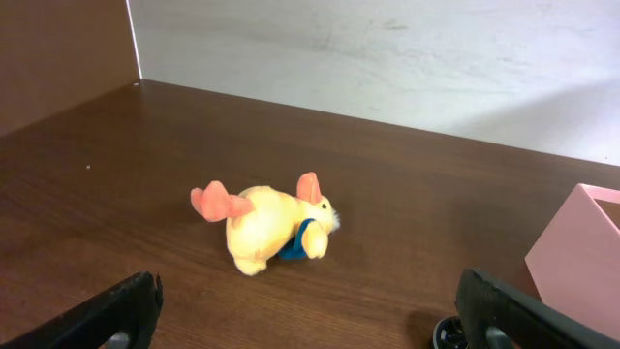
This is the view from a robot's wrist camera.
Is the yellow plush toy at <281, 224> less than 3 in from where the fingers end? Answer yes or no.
no
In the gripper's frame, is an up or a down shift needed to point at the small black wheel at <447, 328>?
down
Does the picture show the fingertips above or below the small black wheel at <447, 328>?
above
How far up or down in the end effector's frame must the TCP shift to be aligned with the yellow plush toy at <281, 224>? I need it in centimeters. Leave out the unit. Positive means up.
-9.0
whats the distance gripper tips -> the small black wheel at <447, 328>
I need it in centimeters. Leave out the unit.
19.8
